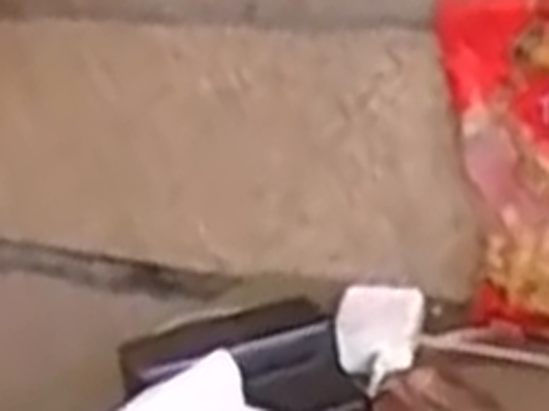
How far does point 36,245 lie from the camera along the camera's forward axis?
1477 mm

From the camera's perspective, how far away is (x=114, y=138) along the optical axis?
4.421ft

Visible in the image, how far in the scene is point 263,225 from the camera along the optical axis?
4.412ft

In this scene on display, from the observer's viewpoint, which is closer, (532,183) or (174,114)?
(532,183)

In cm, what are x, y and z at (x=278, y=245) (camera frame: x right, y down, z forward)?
(0.3, 3.1, 136.0)

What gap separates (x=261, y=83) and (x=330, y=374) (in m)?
0.293

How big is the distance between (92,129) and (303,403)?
401 millimetres

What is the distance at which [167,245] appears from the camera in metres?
1.374

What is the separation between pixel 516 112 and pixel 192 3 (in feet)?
0.907

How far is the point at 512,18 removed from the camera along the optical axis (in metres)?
1.135

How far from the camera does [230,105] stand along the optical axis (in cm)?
127.0

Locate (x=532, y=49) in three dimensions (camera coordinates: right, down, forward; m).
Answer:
(0.167, -0.101, 1.130)

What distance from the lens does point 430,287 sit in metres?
1.254

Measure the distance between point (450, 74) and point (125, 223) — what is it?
33.3cm

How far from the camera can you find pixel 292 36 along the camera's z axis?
1.256m

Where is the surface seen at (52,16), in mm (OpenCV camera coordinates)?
(-175, -149, 1344)

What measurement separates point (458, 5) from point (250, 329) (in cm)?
26.9

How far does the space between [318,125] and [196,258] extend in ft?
0.549

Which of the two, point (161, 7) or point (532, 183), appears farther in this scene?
point (161, 7)

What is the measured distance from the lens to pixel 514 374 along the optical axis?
1.088m
